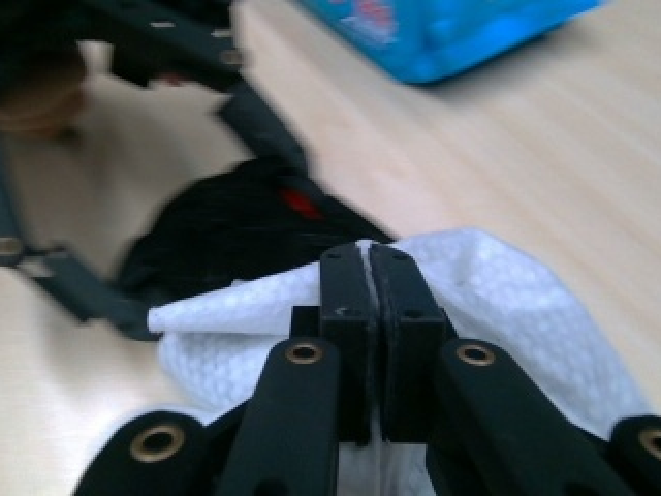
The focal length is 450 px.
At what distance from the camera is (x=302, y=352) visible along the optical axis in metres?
0.068

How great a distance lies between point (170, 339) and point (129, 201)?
3.82 inches

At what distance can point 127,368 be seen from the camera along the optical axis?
14.0cm

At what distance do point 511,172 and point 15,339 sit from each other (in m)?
0.198

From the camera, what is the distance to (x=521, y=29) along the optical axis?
217 mm

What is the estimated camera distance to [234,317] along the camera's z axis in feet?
0.310

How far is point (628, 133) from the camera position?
21.1 cm

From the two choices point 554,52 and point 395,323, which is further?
point 554,52

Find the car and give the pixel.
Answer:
(232, 226)

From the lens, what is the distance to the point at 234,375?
10.0 centimetres

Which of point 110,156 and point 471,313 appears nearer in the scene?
point 471,313

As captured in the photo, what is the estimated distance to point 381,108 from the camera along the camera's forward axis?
0.709 feet

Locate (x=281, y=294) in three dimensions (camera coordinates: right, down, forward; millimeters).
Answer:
(-10, 10, 94)

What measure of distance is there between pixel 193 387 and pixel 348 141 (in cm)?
13.2

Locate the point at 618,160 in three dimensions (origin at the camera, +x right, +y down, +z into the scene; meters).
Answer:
(0.127, -0.039, 0.200)

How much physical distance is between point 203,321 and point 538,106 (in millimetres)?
197

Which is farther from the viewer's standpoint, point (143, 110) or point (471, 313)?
point (143, 110)

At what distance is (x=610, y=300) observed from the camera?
0.523 feet
